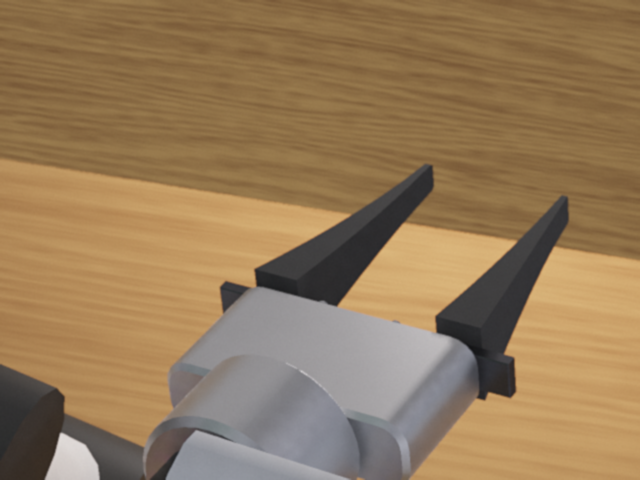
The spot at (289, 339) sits 102.6 cm from the camera.
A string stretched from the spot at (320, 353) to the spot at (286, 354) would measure 1.3 cm.
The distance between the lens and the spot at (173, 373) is 102.3 cm.
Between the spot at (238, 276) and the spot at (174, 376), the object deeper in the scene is the spot at (238, 276).
